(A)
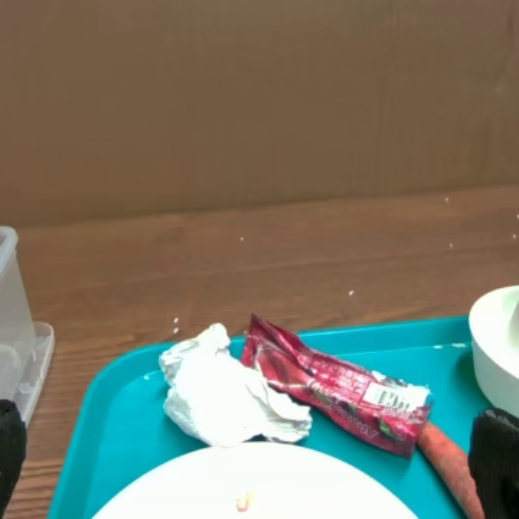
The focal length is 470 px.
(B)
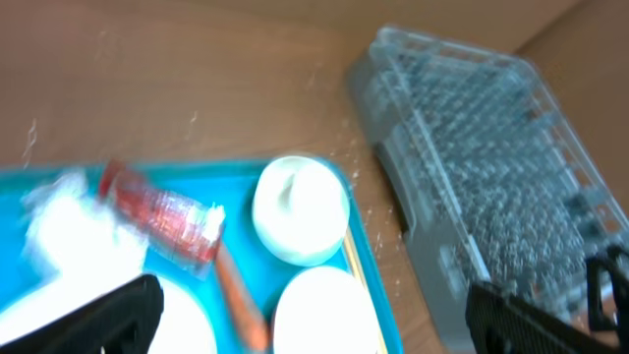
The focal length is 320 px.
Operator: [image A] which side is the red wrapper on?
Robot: right
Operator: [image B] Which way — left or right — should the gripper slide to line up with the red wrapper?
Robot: left
